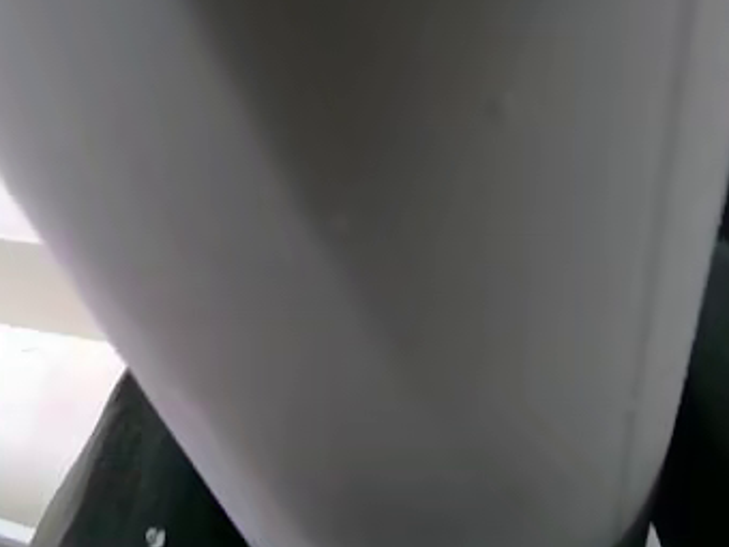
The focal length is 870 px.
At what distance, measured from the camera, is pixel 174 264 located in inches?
2.43

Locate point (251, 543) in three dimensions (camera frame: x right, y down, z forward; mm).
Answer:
(-8, 20, 64)

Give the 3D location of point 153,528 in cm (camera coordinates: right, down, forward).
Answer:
(-1.5, 1.9, 6.4)

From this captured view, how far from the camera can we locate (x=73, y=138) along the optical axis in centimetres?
5.7

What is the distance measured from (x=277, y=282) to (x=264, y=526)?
0.060 feet

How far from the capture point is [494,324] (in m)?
0.062

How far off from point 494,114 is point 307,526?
1.25 inches

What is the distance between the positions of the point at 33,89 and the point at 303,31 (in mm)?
19

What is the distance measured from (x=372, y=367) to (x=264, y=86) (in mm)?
23

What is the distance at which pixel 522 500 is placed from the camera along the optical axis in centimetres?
6.0

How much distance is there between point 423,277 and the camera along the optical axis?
2.33 inches

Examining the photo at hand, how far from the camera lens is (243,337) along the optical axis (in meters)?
0.065

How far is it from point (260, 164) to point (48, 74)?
0.048ft

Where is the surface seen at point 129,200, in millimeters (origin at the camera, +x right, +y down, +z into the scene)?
(-16, -5, 59)

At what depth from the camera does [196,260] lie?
61 mm

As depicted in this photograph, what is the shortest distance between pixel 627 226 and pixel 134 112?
0.034 m

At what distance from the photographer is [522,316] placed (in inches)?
2.45

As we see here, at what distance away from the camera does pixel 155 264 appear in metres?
0.062
